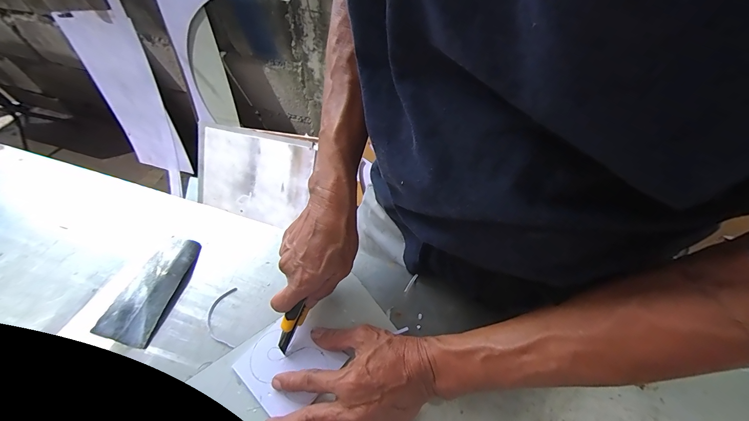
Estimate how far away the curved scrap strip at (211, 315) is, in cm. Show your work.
Edges: (234, 287), (232, 349)
Actual span ≈ 7.3 cm
Span in pixels = √((234 − 232)² + (349 − 287)²) = 62 px
Focal length ≈ 320 px
Depth = focal length × actual span ÷ span in pixels = 320 × 7.3 ÷ 62 = 37.7 cm
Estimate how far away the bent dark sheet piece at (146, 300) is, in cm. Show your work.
Edges: (193, 240), (115, 341)
Actual span ≈ 15.6 cm
Span in pixels = √((193 − 115)² + (341 − 240)²) = 128 px
Depth = focal length × actual span ÷ span in pixels = 320 × 15.6 ÷ 128 = 39.0 cm
